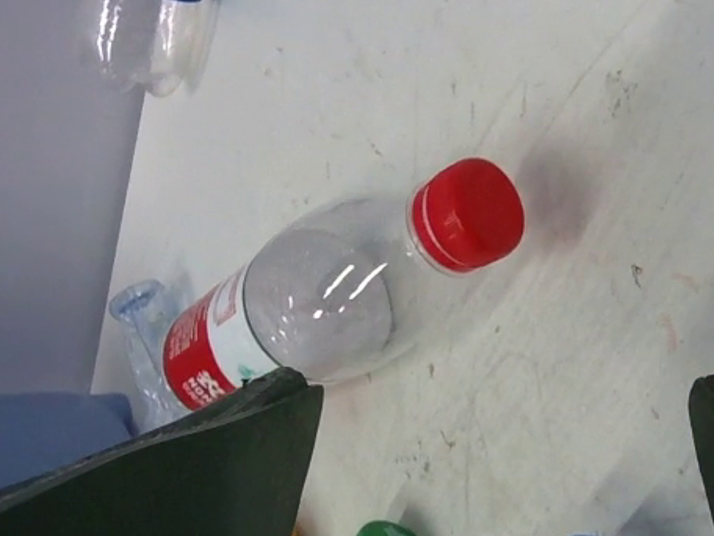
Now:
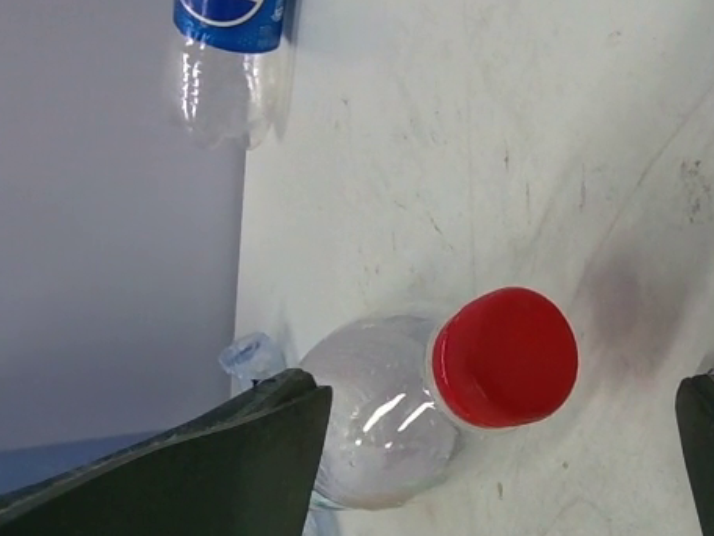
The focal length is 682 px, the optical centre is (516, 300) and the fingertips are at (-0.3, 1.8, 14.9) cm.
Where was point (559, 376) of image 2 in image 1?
[513, 226]
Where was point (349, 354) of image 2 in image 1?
[296, 248]
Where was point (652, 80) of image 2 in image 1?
[585, 15]
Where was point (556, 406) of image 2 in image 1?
[509, 250]
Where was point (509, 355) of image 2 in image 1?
[480, 202]
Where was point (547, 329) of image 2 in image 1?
[505, 188]
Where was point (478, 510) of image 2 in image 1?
[407, 395]
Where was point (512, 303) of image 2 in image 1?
[479, 168]
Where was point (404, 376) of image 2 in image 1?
[355, 251]
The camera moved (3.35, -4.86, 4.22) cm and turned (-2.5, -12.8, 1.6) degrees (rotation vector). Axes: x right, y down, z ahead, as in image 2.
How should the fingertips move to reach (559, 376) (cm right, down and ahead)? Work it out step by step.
Same point in image 1: (513, 226)
Lens distortion: small
With the camera's turn undone = (513, 226) rotated by (2.5, 12.8, -1.6) degrees = (666, 191)
Parallax in y = 191 - 376 = -185 px
Pixels from centre = 191 - 300 = -109 px
Depth = (focal length * move down - pixels from centre * move ahead) / parallax = (682 * (-4.86) - (-109) * 4.22) / (-185) = (-3314.52 - (-459.98)) / (-185) = -2854.54 / (-185) = 15.4 cm
Right of the camera = (x - centre x) * depth / focal length = (559 - 516) * 15.4 / 682 = 1.0 cm
Down from the camera = (y - centre y) * depth / focal length = (376 - 300) * 15.4 / 682 = 1.7 cm
Offset = (right, down, depth) - fingertips = (1.0, 1.7, 15.4) - (-0.3, 1.8, 14.9) = (1.3, -0.1, 0.5) cm
Between the fingers? yes
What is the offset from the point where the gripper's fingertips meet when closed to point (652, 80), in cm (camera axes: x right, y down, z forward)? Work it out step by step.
Same point in image 1: (585, 15)
Lens distortion: small
With the camera's turn undone = (585, 15) rotated by (2.5, 12.8, -1.6) degrees = (739, -40)
Parallax in y = -40 - 80 = -120 px
Pixels from centre = -40 - 300 = -340 px
Depth = (focal length * move down - pixels from centre * move ahead) / parallax = (682 * (-4.86) - (-340) * 4.22) / (-120) = (-3314.52 - (-1434.8)) / (-120) = -1879.72 / (-120) = 15.7 cm
Right of the camera = (x - centre x) * depth / focal length = (652 - 516) * 15.7 / 682 = 3.1 cm
Down from the camera = (y - centre y) * depth / focal length = (80 - 300) * 15.7 / 682 = -5.1 cm
Offset = (right, down, depth) - fingertips = (3.1, -5.1, 15.7) - (-0.3, 1.8, 14.9) = (3.4, -6.9, 0.8) cm
Between the fingers? no
